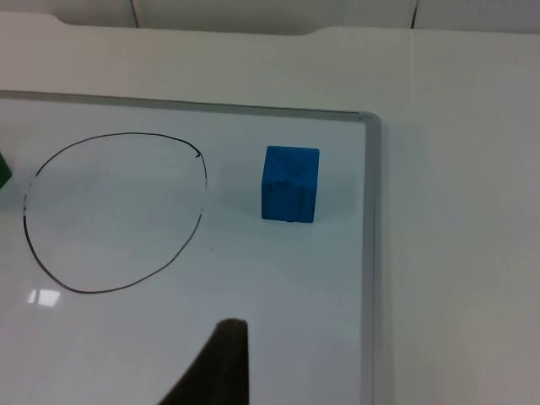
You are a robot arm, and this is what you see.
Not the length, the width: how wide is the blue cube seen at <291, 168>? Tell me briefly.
Maybe 2 in.
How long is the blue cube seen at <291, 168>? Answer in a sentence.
My estimate is 3 in.
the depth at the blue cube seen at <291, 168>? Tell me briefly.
Roughly 18 in from the viewpoint.
